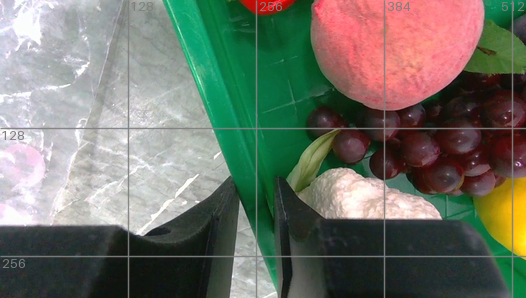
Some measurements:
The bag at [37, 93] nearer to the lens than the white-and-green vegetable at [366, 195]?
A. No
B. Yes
A.
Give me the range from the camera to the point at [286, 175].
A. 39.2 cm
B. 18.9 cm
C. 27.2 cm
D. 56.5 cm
B.
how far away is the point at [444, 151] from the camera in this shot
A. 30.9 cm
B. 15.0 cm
B.
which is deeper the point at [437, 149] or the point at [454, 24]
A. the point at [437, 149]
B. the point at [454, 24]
A.
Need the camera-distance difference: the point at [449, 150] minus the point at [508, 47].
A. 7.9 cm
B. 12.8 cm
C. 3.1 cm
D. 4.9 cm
C.
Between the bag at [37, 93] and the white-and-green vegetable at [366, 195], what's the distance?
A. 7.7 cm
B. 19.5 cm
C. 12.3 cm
B.
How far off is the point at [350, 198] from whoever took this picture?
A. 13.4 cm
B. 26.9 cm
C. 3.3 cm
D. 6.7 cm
A.
